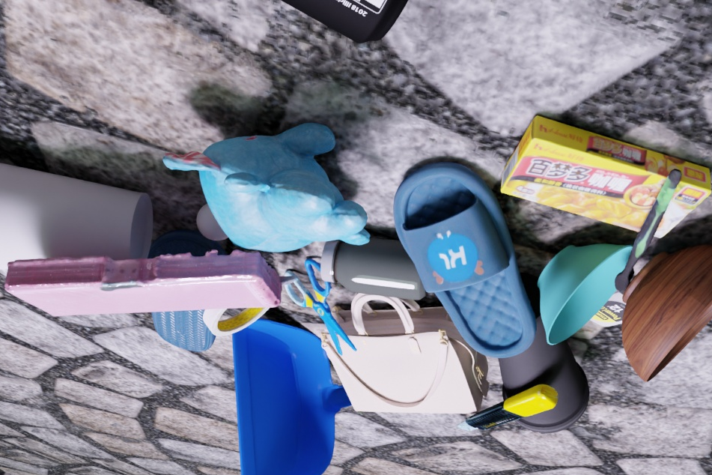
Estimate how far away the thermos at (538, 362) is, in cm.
78.7
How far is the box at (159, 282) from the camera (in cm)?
68.3
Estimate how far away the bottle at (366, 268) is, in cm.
70.9
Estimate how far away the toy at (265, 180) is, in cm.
57.6
